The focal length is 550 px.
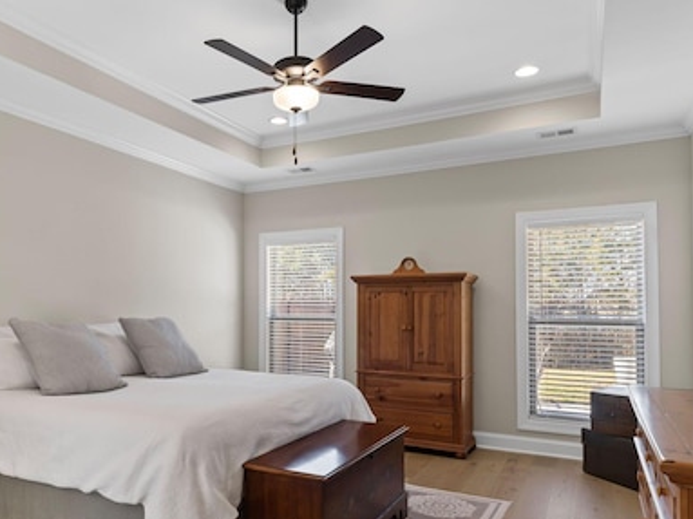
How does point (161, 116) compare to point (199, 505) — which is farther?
point (161, 116)

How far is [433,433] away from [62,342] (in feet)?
10.1

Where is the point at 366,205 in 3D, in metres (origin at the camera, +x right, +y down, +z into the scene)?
(0.17, -0.52, 5.64)

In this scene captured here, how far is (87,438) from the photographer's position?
2.29 metres

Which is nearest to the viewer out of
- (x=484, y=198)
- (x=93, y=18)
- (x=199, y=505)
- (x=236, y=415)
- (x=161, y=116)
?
(x=199, y=505)

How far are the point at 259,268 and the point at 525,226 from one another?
2732 mm

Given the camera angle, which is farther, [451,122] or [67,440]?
[451,122]

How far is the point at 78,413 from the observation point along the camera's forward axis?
2432 millimetres

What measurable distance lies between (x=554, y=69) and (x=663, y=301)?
1961 millimetres

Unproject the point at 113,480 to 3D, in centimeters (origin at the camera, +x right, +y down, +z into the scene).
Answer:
(-100, 94, 216)

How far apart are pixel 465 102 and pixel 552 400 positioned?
2.59 meters

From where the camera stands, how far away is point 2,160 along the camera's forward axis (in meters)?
3.56

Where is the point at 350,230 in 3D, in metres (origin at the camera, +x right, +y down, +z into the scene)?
(0.01, -0.28, 5.68)

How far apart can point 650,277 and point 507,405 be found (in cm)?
151

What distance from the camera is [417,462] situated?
14.7 feet

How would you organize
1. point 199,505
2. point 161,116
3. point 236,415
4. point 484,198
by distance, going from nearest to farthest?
1. point 199,505
2. point 236,415
3. point 161,116
4. point 484,198

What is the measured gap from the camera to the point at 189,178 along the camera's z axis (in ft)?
17.7

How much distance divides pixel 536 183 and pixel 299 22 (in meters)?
2.66

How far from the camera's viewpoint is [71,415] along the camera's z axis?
95.5 inches

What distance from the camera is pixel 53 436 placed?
7.81 feet

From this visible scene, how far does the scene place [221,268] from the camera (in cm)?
581

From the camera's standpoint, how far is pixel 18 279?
3587mm
